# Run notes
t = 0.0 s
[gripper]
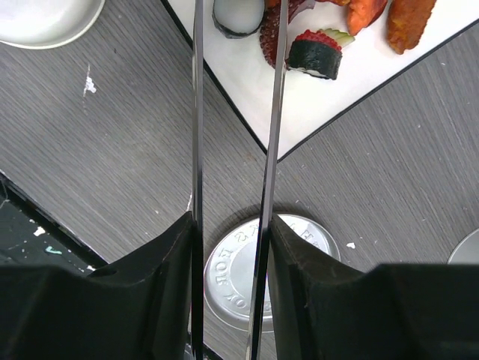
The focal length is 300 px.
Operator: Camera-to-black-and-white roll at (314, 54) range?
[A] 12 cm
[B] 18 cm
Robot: [B]
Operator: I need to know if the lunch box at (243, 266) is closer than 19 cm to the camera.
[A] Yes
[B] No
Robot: [B]
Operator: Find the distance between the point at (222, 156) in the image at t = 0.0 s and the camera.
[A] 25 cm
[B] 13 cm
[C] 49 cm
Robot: [A]
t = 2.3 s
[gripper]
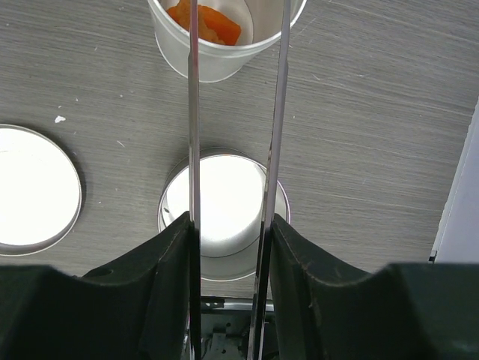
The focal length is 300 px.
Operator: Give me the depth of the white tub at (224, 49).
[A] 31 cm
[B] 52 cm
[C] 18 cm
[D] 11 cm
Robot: [C]
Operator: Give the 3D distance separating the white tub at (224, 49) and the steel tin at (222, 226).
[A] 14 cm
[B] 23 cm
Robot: [B]
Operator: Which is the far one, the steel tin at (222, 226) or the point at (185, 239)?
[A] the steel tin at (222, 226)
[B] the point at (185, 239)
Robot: [A]
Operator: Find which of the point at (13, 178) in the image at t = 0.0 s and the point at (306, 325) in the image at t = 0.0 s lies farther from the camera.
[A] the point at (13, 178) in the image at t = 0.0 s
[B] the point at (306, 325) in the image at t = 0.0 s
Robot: [A]
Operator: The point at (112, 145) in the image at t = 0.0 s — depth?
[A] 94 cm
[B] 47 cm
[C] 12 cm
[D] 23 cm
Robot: [D]
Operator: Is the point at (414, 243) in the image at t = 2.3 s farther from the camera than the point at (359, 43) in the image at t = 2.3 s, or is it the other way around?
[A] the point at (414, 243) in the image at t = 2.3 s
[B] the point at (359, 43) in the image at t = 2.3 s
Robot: [A]
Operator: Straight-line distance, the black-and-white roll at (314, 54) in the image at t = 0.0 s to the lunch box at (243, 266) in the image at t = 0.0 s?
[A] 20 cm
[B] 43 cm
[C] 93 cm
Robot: [A]
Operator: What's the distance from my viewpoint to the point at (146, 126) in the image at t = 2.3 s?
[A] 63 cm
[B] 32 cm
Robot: [B]
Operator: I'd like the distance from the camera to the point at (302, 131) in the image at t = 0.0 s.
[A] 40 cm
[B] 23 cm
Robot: [B]
